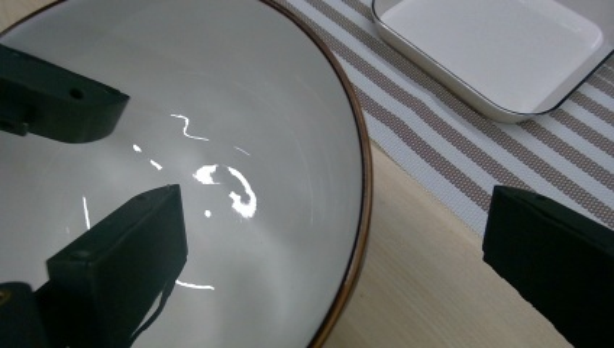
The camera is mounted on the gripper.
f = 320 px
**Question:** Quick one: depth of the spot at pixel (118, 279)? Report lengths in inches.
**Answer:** It's 2.4 in away.

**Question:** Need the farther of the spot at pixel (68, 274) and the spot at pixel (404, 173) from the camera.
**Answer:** That would be the spot at pixel (404, 173).

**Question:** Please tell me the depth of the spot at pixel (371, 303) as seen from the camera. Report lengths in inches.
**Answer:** It's 6.6 in away.

